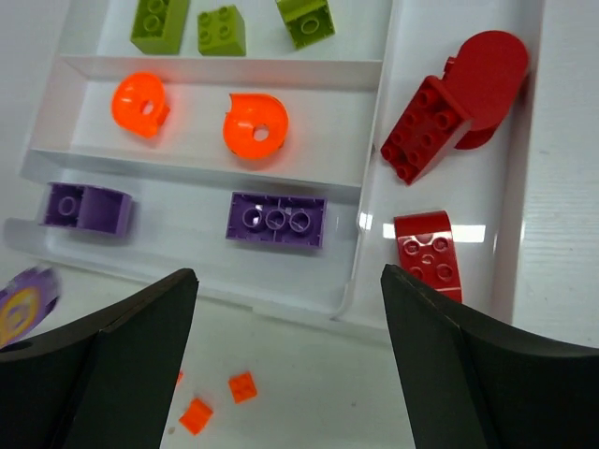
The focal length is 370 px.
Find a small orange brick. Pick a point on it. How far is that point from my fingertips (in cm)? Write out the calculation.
Where the fingertips would meet: at (288, 275), depth ≈ 14.9 cm
Small orange brick: at (241, 385), depth ≈ 24.7 cm
Forward = object depth − fingertip depth = 24.7 − 14.9 = 9.8 cm
Right of the fingertips ≈ -3.5 cm
Down from the fingertips ≈ 8.7 cm
Total distance = √(forward² + right² + down²) = √(9.8² + (-3.5)² + 8.7²) = 13.6 cm
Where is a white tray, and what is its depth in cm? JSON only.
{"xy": [343, 88], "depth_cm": 25.9}
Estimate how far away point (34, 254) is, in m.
0.286
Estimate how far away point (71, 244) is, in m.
0.298
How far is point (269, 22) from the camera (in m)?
0.286
